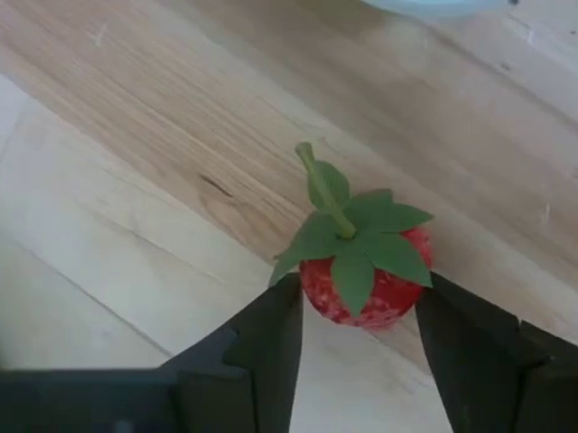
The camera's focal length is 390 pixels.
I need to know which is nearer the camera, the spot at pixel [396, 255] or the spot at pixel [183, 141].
The spot at pixel [396, 255]
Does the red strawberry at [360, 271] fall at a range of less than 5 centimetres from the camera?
No
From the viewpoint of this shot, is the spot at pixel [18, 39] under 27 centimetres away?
Yes
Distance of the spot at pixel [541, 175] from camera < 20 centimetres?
Yes
